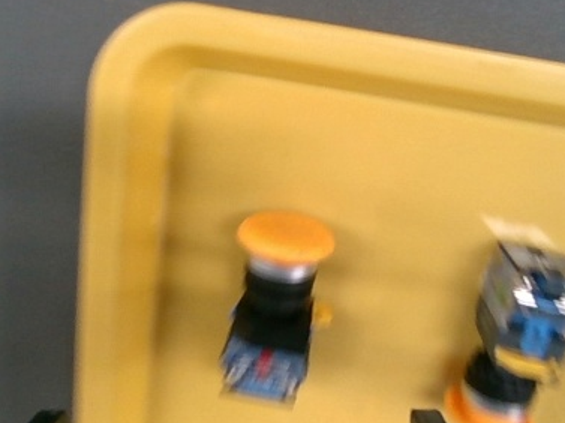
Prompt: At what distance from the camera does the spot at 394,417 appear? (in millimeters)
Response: ~280 mm

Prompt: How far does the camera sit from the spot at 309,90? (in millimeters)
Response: ~237 mm

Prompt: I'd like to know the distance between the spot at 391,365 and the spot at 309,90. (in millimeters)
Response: ~132 mm

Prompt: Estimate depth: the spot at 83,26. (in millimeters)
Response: ~238 mm

